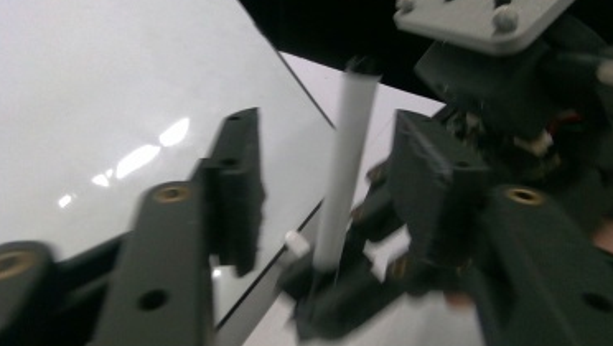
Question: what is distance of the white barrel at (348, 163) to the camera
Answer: 4.4 inches

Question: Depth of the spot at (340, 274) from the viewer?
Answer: 5.5 inches

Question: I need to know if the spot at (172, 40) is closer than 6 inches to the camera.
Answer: No

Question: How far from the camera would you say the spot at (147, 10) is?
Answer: 9.6 inches

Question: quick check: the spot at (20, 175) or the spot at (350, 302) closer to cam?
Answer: The spot at (350, 302)

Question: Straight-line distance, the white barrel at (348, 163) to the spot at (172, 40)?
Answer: 7.7 inches

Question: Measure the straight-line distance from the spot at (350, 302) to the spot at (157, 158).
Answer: 5.8 inches

